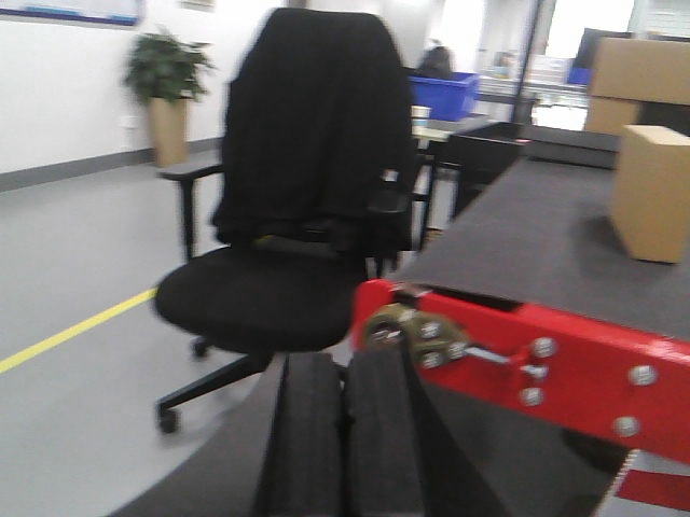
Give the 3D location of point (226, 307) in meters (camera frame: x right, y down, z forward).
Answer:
(-0.243, 0.162, 1.195)

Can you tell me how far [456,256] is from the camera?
2.231 feet

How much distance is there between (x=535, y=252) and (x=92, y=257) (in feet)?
7.716

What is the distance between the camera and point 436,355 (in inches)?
20.14

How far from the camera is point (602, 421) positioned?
0.483m

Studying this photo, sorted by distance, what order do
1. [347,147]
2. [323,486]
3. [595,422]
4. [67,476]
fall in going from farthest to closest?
[67,476], [347,147], [595,422], [323,486]

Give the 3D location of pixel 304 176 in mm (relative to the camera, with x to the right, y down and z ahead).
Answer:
(-65, -128, 1143)

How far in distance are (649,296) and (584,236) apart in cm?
21.6

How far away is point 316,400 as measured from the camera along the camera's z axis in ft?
0.298

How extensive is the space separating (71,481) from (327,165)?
3.410 ft

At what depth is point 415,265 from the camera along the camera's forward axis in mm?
643

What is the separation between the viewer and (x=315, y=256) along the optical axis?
4.896 feet

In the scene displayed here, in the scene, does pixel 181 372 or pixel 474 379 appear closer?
pixel 474 379

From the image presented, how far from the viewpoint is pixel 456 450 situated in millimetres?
81

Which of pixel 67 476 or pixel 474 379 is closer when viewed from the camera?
pixel 474 379

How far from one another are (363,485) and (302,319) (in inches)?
44.09

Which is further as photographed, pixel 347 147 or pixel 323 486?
pixel 347 147

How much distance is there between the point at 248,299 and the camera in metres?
1.243

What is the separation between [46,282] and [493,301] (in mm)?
2249

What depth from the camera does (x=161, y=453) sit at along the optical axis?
55.82 inches

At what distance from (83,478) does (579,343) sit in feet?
4.417

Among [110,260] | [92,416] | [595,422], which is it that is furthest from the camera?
[110,260]

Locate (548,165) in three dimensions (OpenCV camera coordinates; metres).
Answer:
(0.495, -0.163, 1.243)
